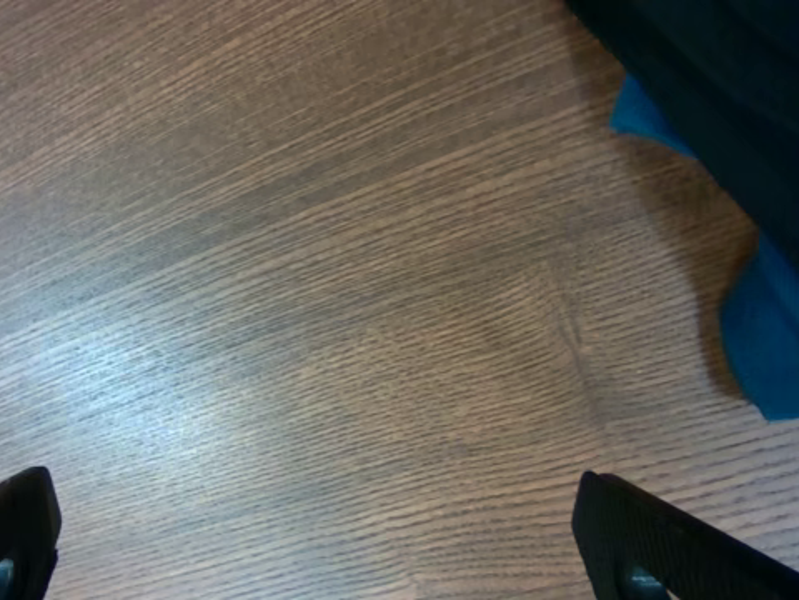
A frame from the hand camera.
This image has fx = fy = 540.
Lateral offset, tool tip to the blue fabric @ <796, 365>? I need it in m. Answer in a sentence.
It's 0.129 meters right.
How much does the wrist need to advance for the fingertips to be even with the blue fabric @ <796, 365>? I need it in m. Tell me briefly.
Roughly 0.055 meters.
